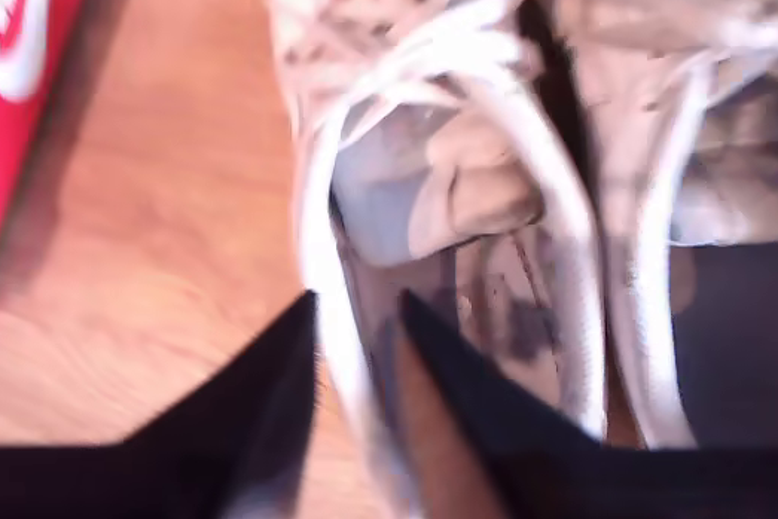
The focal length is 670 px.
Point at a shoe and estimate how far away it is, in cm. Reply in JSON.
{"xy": [438, 191], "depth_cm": 21.7}
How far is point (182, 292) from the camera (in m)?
0.297
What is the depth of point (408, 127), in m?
0.223
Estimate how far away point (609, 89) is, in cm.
19.0
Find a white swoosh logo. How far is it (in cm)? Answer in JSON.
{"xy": [12, 75], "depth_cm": 29.7}
